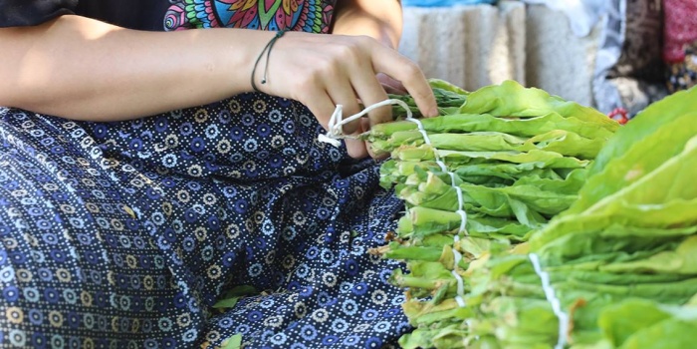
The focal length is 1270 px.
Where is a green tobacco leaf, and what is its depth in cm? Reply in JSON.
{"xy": [530, 104], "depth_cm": 118.3}
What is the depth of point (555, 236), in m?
0.93
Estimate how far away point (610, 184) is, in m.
0.93
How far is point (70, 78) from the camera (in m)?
1.19
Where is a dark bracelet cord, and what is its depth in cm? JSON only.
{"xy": [267, 57], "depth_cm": 115.9}
